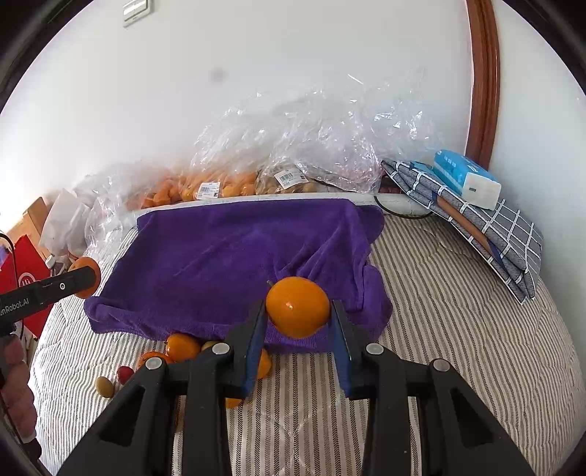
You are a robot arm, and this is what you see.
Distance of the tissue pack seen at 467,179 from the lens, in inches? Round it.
I'd estimate 11 in.
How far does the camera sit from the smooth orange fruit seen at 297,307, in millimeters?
Depth: 102 mm.
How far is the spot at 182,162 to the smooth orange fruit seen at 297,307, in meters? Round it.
I get 0.48 m.
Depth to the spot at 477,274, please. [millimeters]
About 237 mm from the camera.
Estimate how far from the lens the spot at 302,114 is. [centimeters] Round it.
About 37 cm from the camera.
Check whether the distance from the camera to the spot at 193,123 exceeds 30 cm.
Yes
